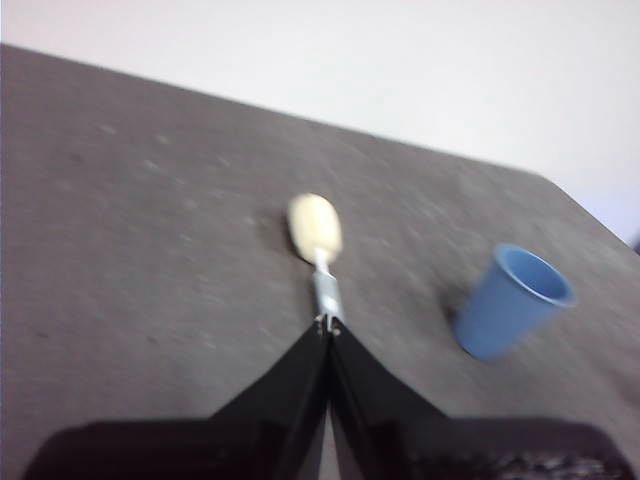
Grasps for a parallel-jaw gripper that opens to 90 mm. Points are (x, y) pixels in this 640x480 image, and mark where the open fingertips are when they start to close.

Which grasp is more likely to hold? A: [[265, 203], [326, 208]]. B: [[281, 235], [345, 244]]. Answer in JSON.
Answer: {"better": "B", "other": "slips"}

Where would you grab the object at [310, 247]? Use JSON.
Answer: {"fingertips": [[282, 240], [347, 244]]}

